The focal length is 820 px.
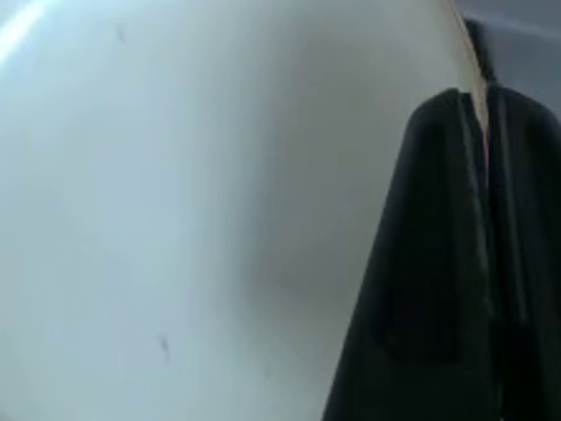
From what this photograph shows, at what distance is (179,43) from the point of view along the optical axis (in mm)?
270

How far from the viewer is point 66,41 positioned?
29.6cm

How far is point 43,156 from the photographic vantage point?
0.959ft

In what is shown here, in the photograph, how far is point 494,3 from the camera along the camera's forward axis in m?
0.532

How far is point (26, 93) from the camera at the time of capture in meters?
0.301

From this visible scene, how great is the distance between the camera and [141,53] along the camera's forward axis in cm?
27.8
